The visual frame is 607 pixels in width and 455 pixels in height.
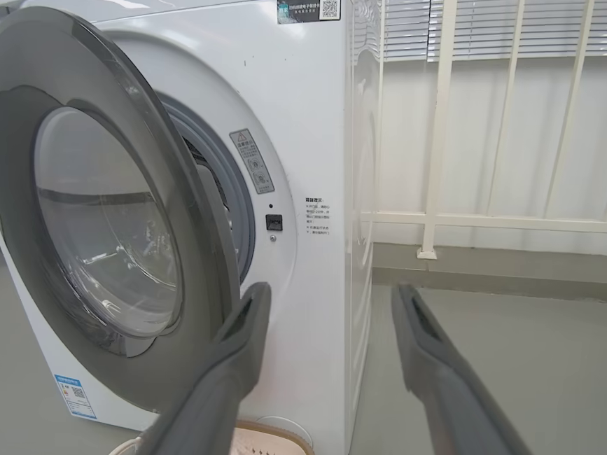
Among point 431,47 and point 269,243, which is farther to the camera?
point 431,47

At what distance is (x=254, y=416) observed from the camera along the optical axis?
0.560m

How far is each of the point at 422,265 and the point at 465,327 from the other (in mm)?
321

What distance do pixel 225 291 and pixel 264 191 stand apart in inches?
6.99

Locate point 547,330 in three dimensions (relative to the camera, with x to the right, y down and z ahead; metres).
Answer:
(0.737, 0.308, 0.965)

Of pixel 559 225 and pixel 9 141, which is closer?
pixel 9 141

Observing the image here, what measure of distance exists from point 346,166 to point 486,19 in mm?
1091

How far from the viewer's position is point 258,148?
0.444m

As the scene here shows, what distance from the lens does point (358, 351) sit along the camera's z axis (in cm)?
62.6

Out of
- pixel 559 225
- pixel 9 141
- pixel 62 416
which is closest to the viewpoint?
pixel 9 141

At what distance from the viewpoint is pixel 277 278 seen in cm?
48.8

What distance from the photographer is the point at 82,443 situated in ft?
2.211

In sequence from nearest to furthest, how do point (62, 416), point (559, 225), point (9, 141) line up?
1. point (9, 141)
2. point (62, 416)
3. point (559, 225)

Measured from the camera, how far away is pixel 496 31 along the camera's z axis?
1147 mm

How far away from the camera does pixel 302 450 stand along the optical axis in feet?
1.576

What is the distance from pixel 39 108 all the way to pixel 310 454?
575 mm

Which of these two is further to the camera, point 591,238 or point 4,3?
point 591,238

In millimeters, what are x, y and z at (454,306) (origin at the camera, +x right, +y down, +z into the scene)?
(513, 271, 1121)

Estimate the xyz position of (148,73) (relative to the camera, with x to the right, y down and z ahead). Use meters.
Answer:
(-0.193, -0.190, 0.454)

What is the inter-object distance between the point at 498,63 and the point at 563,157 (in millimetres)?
402

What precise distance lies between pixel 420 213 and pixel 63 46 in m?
1.234

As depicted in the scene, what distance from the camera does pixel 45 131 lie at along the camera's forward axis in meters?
0.469

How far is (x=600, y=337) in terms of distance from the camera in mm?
909
